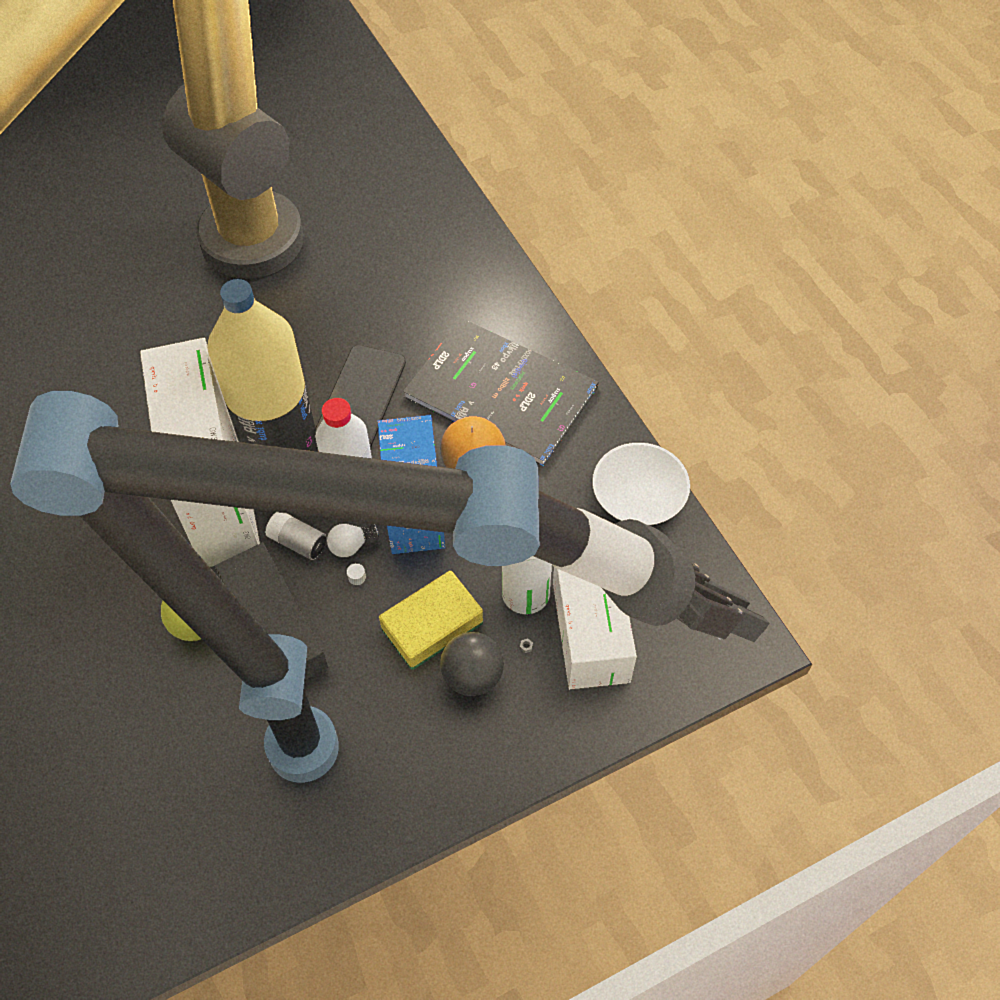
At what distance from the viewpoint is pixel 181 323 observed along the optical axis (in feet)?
5.042

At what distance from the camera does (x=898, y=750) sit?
2.063 m

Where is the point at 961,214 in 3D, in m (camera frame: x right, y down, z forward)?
(1.054, -0.652, 2.723)

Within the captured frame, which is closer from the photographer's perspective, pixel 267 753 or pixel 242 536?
pixel 267 753

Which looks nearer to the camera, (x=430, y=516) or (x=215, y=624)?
(x=430, y=516)

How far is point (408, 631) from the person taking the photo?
1.272 m

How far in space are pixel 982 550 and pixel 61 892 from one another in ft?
5.787

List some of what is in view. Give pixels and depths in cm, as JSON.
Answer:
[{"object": "phone", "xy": [368, 384], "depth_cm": 147.4}, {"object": "battery", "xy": [296, 535], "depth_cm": 133.6}]

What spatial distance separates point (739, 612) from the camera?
0.906m

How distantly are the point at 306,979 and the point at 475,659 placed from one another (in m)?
0.923

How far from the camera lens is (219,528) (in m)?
1.290

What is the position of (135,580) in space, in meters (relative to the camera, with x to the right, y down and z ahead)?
(-0.411, 0.091, 1.343)

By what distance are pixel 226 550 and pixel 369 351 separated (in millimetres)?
329

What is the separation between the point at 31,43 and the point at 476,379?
0.610 meters

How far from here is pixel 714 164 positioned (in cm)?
281.0

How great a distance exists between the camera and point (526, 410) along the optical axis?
4.750ft

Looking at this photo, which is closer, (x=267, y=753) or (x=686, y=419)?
(x=267, y=753)

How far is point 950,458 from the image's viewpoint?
2377mm
